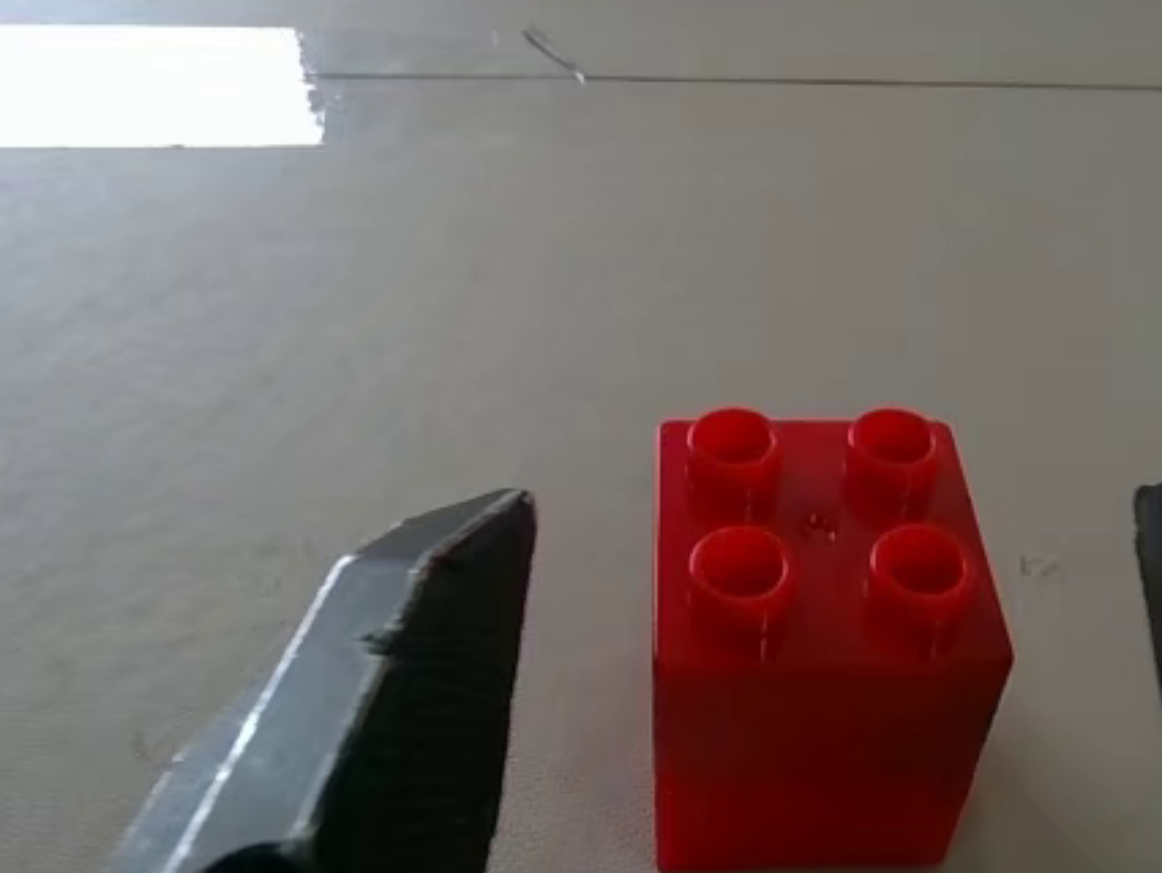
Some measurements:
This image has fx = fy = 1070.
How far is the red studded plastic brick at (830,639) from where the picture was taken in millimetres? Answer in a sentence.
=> From where the picture was taken, the red studded plastic brick at (830,639) is about 95 mm away.
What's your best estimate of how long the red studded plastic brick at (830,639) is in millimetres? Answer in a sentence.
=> The longest measurement of the red studded plastic brick at (830,639) is around 47 mm.
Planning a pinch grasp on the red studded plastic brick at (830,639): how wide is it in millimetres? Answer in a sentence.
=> The span of the red studded plastic brick at (830,639) from edge to edge is 31 mm.
